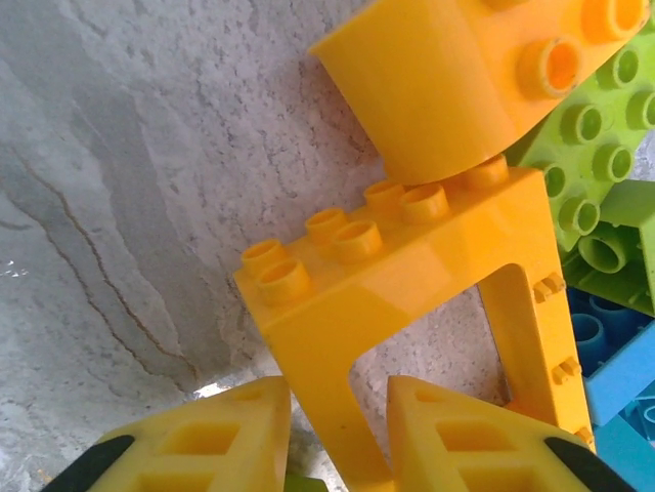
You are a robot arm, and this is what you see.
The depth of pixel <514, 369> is 0.116m.
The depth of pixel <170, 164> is 0.084m.
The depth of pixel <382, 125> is 0.074m.
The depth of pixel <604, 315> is 0.119m.
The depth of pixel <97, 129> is 0.078m.
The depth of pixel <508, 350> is 0.113m.
